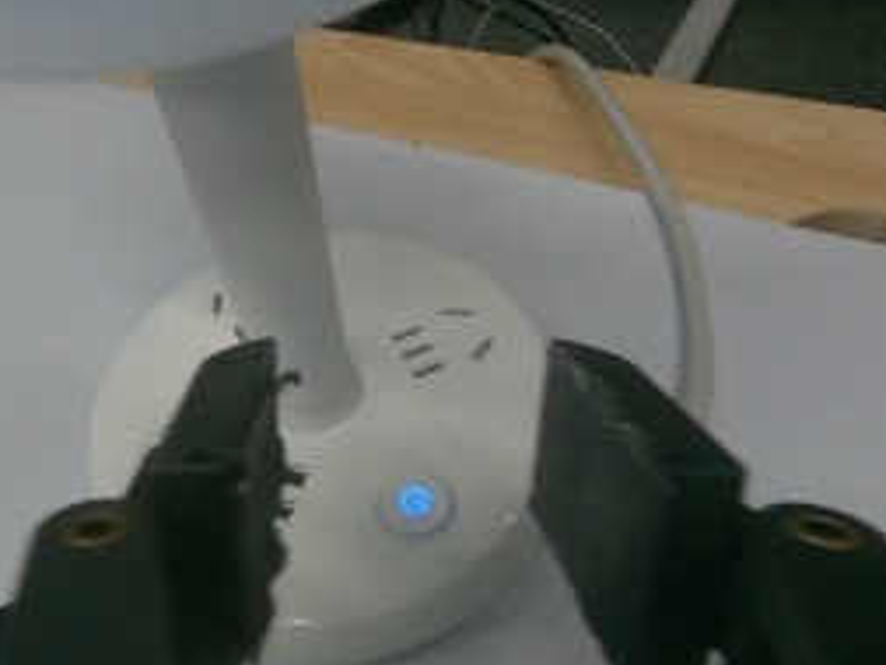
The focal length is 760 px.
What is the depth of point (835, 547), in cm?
6.7
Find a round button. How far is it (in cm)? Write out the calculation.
Pixel: (414, 502)
Edges: (379, 504), (453, 504)
Apparent span = 453 - 379 = 74 px
True span ≈ 1.6 cm
Distance = focal length · true span / apparent span = 760 · 1.6 / 74 = 16.4 cm
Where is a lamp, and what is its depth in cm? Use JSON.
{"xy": [411, 348], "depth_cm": 19.1}
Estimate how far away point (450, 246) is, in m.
0.25
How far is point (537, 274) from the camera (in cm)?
24.1
